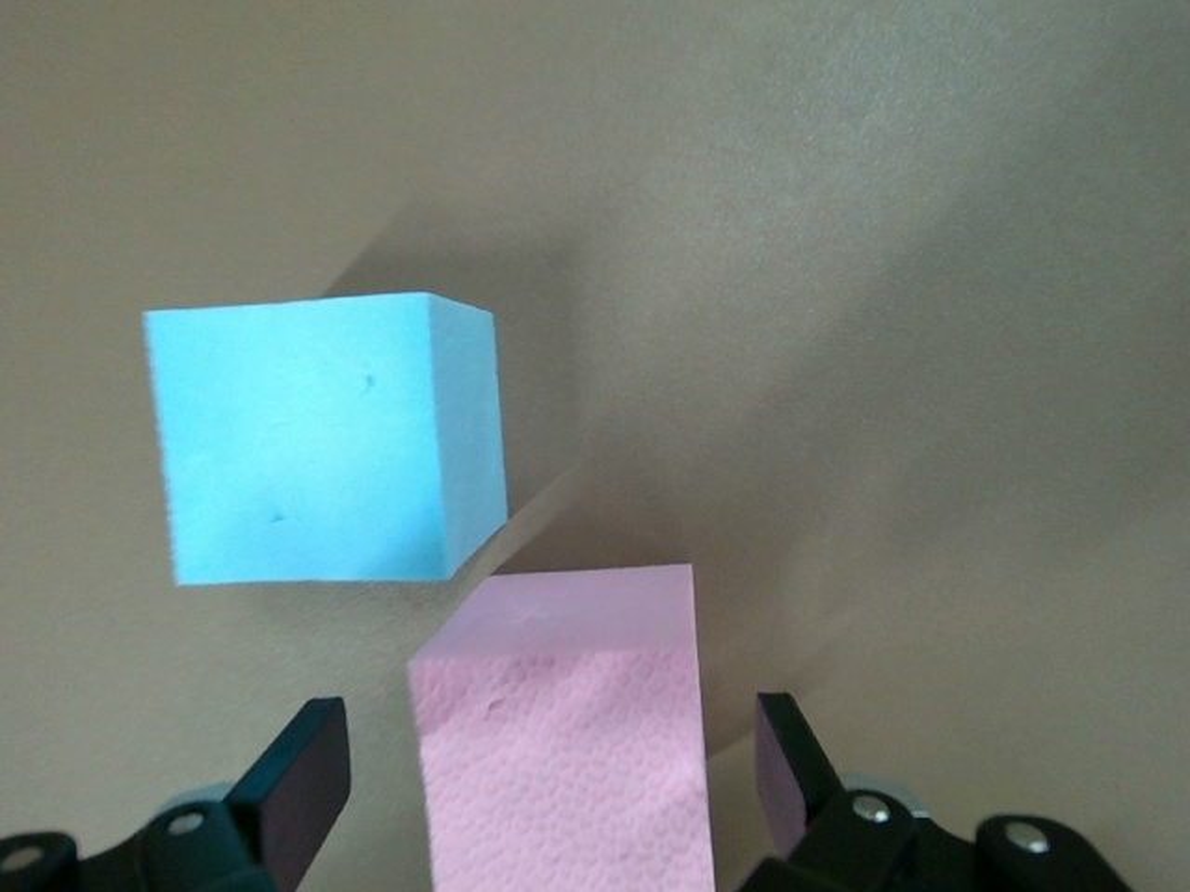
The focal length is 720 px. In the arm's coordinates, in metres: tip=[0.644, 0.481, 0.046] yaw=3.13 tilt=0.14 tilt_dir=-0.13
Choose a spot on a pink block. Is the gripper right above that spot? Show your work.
Pink block: pixel (569, 733)
Where the gripper would land: (551, 710)
Error right in the image: about 0.007 m
Error up in the image: about 0.004 m
Image right, in the arm's axes = (cos(yaw), sin(yaw)) = (cos(3.13), sin(3.13)) = (-1.000, 0.012)
Image up, in the arm's axes = (-sin(yaw), cos(yaw)) = (-0.012, -1.000)
Move = error right * image right + error up * image up = 0.007 * (-1.000, 0.012) + 0.004 * (-0.012, -1.000) = (-0.007, -0.004) m
Goal = tip + move = (0.644, 0.481) + (-0.007, -0.004) = (0.637, 0.477) m
Distance to move = sqrt((-0.007)^2 + (-0.004)^2) = 0.008 m
Lined up (within 0.02 m)? 0.008 < 0.02, so yes
